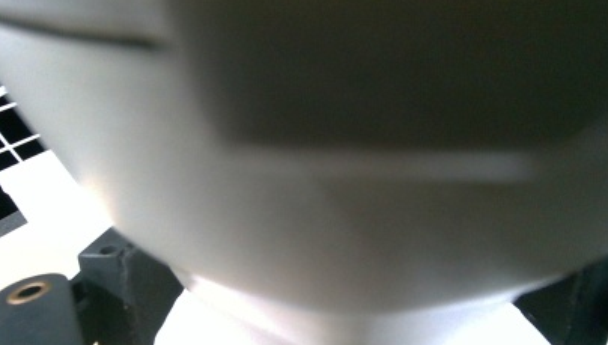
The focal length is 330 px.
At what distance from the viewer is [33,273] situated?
398mm

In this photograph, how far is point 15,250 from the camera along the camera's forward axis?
1.390 feet

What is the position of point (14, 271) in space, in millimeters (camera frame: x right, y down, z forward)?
(-355, 122, 400)

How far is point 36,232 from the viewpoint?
0.444 meters

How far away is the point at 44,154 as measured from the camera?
0.235m

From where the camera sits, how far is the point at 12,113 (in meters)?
0.217

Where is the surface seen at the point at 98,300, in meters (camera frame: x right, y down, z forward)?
(-0.043, 0.027, 0.069)

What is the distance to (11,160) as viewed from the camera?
226mm

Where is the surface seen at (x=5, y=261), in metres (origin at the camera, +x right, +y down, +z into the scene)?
(-0.377, 0.112, 0.411)

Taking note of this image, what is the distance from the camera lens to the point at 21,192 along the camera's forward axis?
0.206 m

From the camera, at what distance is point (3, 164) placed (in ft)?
0.736

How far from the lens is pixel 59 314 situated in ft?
0.193
